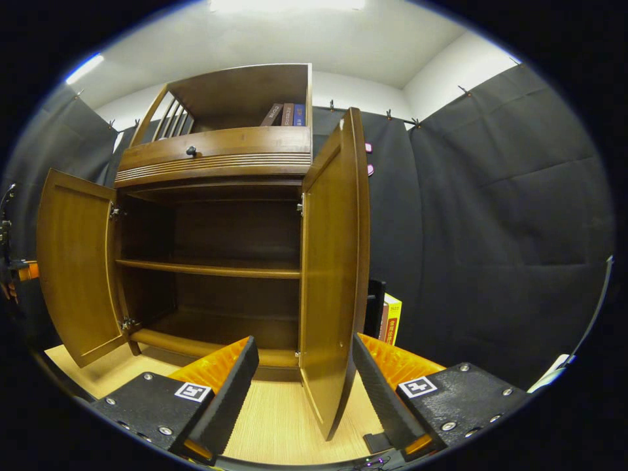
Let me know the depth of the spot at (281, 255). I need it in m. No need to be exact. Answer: 0.79
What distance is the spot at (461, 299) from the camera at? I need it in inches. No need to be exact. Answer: 31
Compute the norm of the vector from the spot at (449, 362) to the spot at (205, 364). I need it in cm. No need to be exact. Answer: 121
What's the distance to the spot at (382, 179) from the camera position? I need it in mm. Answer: 1060
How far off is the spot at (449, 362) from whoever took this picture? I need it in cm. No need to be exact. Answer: 73
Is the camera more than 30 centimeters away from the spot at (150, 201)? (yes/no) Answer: yes
